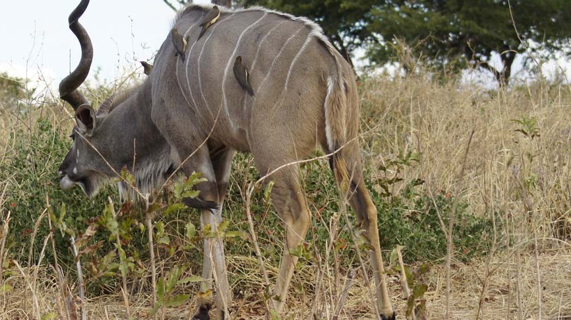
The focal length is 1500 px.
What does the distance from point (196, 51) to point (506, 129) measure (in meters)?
4.47

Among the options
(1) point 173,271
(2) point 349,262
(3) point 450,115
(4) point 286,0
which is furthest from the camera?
(4) point 286,0

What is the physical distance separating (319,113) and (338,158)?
31 centimetres

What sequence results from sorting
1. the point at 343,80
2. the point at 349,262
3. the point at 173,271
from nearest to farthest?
the point at 173,271, the point at 343,80, the point at 349,262

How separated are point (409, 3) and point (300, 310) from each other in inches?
1064

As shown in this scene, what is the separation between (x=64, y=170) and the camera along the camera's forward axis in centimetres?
828

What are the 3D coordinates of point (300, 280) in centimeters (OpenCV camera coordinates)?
(7, 58, 725)

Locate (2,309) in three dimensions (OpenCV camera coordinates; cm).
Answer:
(-111, 59, 587)

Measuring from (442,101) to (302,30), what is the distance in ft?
22.3

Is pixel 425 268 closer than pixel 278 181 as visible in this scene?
Yes

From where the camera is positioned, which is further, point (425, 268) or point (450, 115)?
point (450, 115)

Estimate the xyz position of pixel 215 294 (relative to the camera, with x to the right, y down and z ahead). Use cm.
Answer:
(-35, 66, 738)

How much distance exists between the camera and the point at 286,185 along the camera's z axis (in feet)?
20.0

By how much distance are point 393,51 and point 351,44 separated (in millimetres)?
11125

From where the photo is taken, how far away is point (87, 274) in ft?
24.7

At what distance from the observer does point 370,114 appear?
13028 millimetres

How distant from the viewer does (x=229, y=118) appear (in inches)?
252

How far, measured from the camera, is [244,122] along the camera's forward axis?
20.5 feet

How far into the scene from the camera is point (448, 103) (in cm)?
1297

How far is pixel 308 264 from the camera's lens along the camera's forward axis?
24.6 feet

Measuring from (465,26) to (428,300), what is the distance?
77.9 feet

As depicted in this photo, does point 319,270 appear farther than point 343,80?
No

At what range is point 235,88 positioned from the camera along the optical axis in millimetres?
6292
